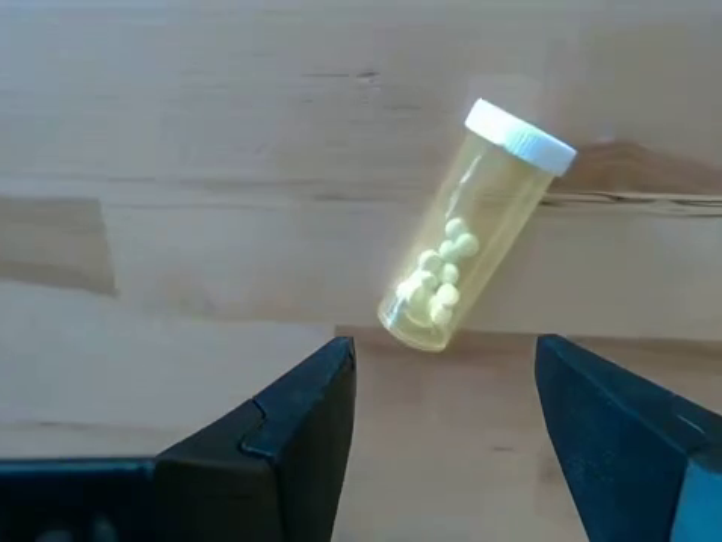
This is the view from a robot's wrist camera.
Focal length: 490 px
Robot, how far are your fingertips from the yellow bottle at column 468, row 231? 1.7 inches
